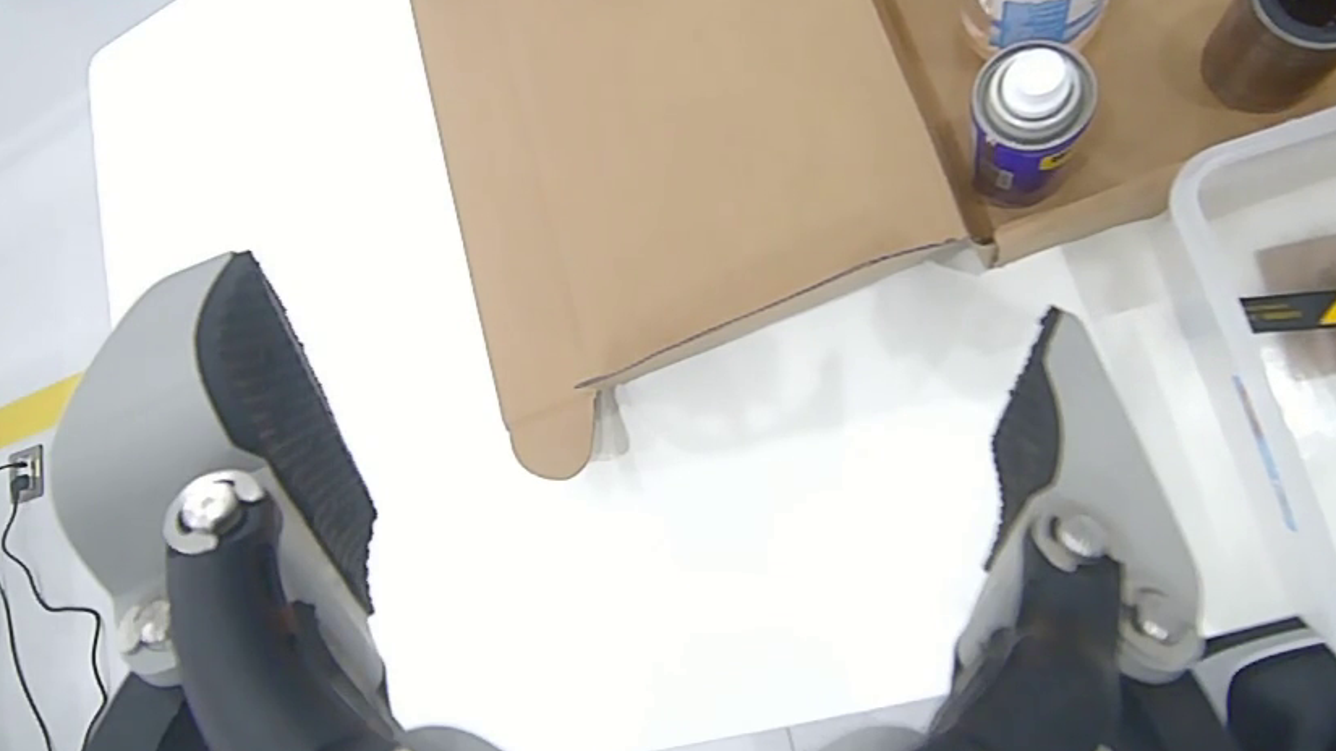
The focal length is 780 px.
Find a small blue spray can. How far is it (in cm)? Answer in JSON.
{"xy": [1033, 122], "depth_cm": 28.3}
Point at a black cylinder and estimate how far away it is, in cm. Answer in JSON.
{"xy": [1304, 15], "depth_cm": 30.4}
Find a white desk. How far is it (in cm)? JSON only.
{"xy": [240, 75], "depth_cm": 56.3}
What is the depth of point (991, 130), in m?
0.295
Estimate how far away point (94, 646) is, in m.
1.574
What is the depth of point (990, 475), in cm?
36.5
